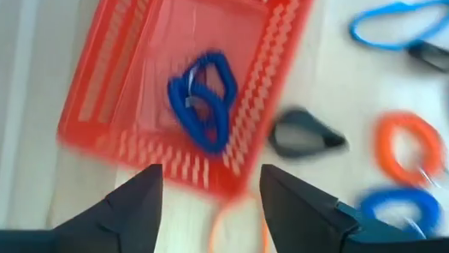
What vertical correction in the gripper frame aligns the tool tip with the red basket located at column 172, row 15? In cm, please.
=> up: 6.5 cm
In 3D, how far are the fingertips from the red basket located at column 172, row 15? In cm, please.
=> 14.8 cm
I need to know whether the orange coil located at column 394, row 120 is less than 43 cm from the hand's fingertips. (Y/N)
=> Y
